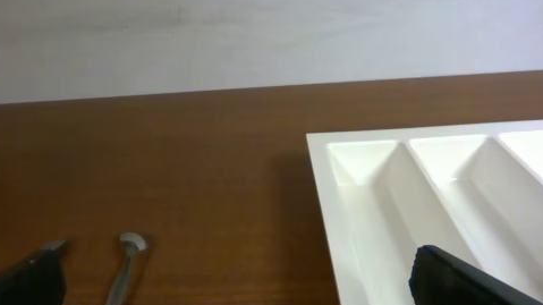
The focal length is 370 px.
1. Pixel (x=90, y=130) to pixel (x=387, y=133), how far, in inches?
15.9
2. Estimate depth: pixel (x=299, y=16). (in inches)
21.9
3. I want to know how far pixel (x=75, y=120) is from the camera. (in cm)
54.7
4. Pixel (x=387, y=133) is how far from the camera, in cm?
38.0
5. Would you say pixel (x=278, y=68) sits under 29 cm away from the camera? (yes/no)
No
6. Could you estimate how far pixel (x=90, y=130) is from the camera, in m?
0.516
